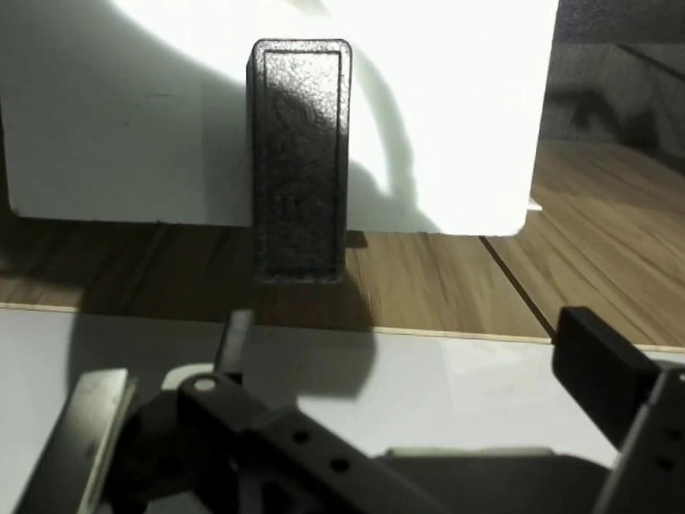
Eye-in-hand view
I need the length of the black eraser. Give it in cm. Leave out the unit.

12.0

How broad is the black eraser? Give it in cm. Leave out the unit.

4.8

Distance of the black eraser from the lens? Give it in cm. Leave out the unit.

27.8

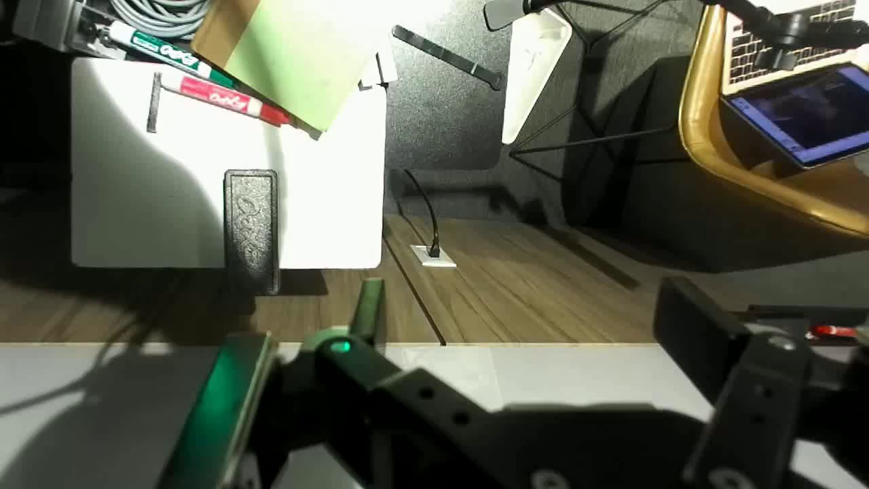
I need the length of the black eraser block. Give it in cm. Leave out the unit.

12.4

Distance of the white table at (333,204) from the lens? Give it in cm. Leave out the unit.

52.4

